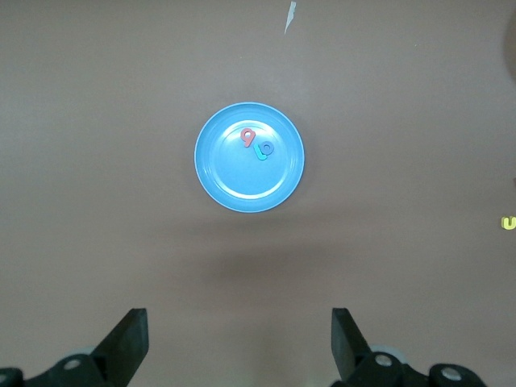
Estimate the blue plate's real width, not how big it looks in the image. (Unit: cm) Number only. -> 19.7
